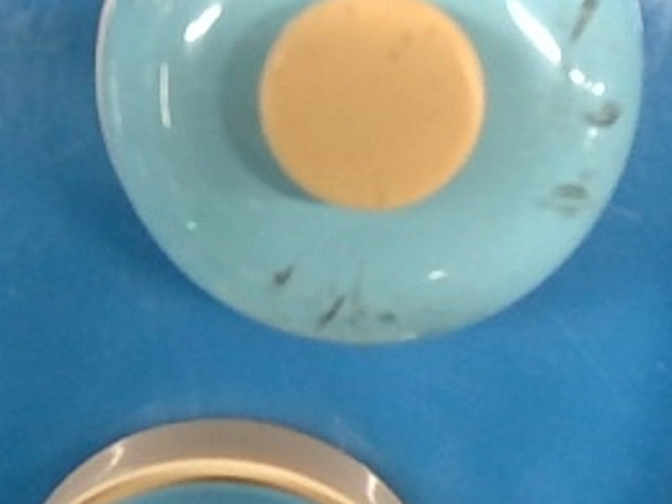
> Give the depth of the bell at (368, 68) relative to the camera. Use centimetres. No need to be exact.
approx. 9 cm
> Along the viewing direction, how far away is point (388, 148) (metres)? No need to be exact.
approx. 0.09 m
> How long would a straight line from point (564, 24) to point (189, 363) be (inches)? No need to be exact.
approx. 3 in
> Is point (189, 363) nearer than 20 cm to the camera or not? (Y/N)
Y
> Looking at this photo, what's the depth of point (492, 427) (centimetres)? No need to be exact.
approx. 14 cm
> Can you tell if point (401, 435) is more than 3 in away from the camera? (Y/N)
Y
